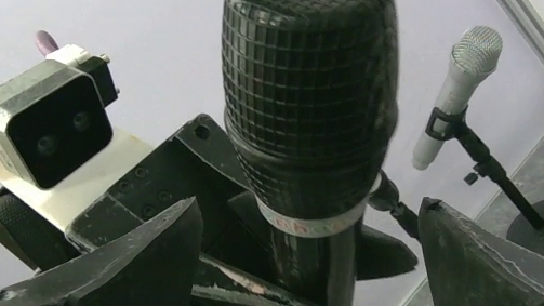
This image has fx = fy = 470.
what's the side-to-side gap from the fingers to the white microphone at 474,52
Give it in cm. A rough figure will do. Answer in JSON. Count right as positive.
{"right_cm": 16}
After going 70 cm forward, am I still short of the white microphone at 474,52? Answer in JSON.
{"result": false}
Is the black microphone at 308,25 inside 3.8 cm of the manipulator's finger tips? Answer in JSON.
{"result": false}
